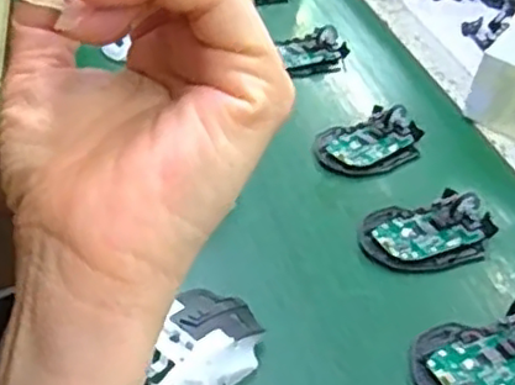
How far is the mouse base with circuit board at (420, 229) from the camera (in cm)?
59.9
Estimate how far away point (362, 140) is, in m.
0.685
